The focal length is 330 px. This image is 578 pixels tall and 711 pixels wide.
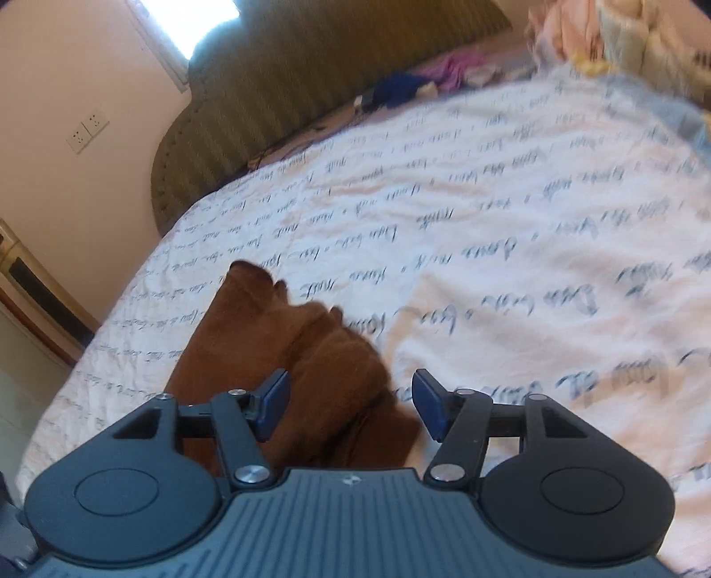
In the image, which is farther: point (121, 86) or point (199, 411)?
point (121, 86)

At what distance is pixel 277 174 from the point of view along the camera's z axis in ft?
1.99

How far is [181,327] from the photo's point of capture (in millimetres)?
431

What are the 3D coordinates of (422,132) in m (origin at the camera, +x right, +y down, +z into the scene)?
(0.110, -0.258, 0.465)

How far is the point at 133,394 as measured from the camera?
376mm

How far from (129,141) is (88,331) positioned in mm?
686

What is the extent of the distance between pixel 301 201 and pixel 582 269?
0.41 m

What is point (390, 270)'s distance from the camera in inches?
12.15

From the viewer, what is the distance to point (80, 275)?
93.7 centimetres

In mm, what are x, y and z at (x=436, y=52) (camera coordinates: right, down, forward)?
(396, -1161, 1224)

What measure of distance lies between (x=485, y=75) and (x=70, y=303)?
1490 mm

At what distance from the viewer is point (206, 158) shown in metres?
1.02

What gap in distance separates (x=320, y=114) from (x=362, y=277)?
1.08 m

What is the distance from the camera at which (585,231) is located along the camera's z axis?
8.20 inches

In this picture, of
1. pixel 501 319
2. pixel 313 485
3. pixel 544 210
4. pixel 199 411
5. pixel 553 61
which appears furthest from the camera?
pixel 553 61

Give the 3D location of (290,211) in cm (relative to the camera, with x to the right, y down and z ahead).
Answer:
(-9.5, -13.1, 49.2)

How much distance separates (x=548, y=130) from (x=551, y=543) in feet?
1.39

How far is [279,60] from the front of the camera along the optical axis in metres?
0.97

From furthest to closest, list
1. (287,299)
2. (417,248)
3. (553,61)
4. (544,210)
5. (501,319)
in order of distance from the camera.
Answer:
(553,61) → (287,299) → (417,248) → (544,210) → (501,319)

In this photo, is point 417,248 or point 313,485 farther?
point 417,248

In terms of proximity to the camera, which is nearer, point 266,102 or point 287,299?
point 287,299

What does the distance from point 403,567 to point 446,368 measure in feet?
0.59

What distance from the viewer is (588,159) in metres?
0.25
